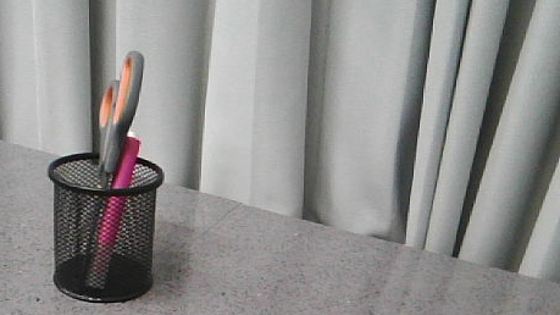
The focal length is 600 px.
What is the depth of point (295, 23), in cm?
61.3
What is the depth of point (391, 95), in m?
0.626
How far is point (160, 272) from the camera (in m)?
0.527
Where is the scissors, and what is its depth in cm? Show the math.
Pixel: (121, 98)
Opposite edges: (98, 168), (136, 51)
Span in the image = √((136 − 98)² + (168 − 51)²) = 123 px
Physical span ≈ 9.8 cm
Depth = focal length × physical span ÷ span in the image = 600 × 9.8 ÷ 123 = 47.8 cm
